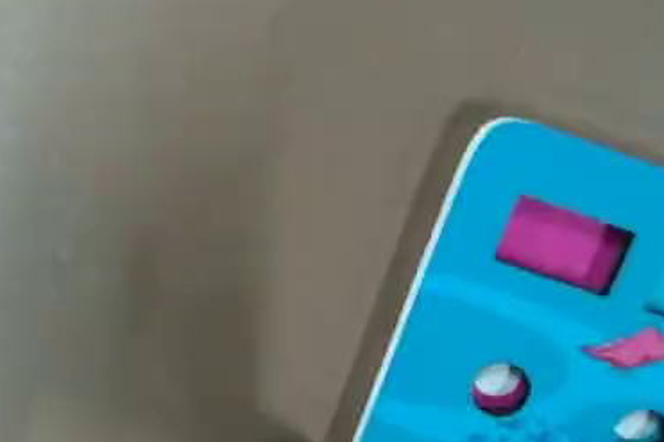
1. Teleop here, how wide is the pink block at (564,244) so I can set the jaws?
13 millimeters
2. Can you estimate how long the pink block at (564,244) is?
25 millimeters
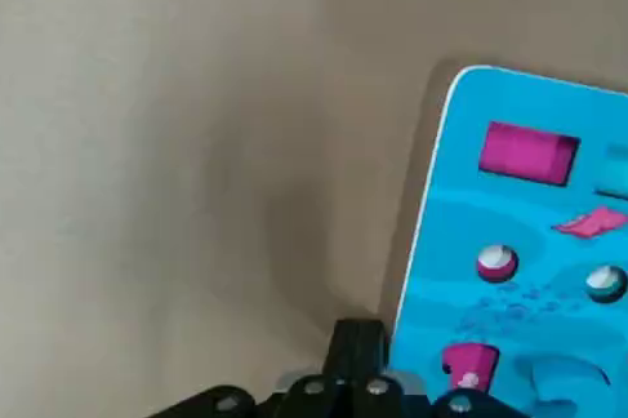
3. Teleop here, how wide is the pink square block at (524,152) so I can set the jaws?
13 millimeters
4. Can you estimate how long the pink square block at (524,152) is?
24 millimeters
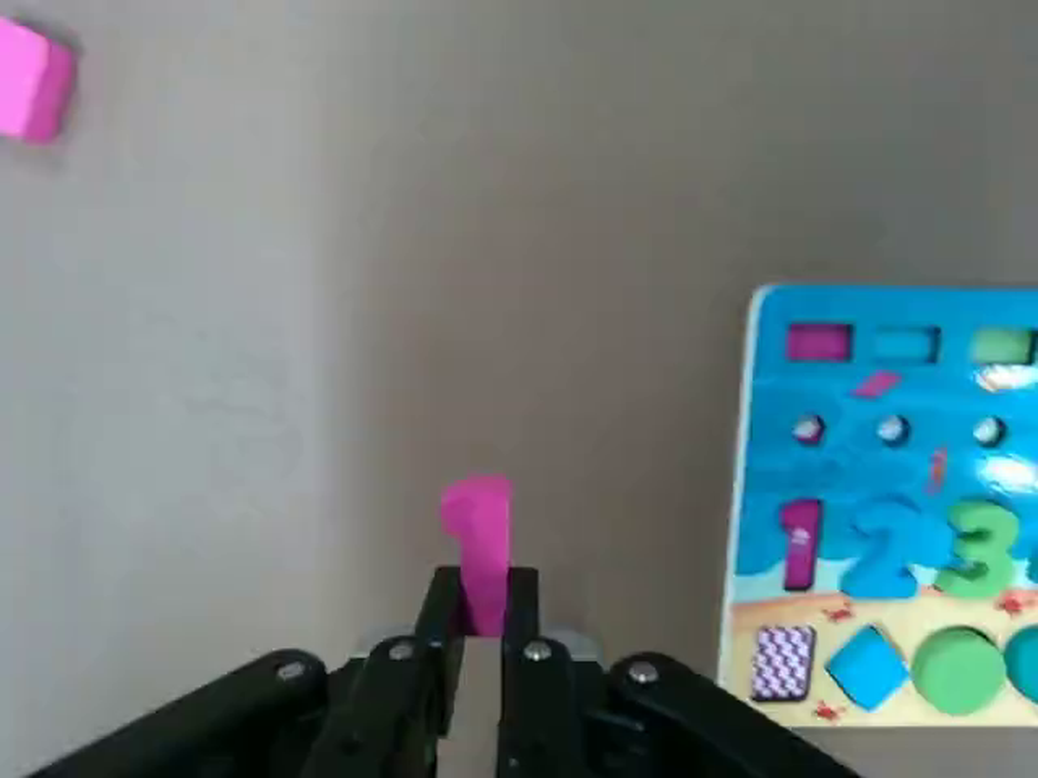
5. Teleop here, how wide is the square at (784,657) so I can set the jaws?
23 millimeters
